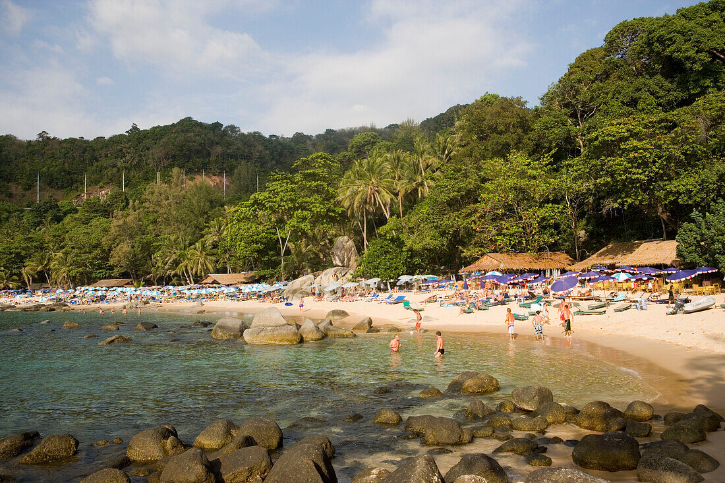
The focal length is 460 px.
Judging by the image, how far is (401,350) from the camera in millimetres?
18531

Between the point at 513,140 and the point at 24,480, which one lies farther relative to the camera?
the point at 513,140

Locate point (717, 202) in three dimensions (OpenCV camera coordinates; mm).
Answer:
(19238, -2108, 24969)

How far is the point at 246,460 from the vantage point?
761cm

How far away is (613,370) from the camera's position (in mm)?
13117

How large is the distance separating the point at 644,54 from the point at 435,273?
24.1 metres

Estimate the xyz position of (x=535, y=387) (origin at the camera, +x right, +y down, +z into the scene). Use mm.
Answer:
(3941, 3333, 10492)

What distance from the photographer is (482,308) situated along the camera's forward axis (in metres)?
26.0

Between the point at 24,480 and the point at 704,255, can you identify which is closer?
the point at 24,480

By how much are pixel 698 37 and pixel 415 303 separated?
27.6 metres

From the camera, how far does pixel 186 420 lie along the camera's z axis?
11.0m

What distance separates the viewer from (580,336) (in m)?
18.9

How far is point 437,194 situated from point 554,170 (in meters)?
10.0

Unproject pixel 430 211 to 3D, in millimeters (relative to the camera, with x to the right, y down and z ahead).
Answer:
(5830, -2559, 39750)

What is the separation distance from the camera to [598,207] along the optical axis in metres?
37.5

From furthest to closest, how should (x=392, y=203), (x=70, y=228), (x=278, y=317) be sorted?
(x=70, y=228)
(x=392, y=203)
(x=278, y=317)

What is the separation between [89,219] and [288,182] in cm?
4883

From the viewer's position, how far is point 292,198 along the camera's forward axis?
48.6 metres

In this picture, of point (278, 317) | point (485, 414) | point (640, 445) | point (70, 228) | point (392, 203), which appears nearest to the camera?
point (640, 445)

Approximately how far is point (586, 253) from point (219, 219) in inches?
1749

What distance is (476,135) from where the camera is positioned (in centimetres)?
4312

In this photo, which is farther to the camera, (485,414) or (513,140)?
(513,140)

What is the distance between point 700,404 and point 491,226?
88.4 feet
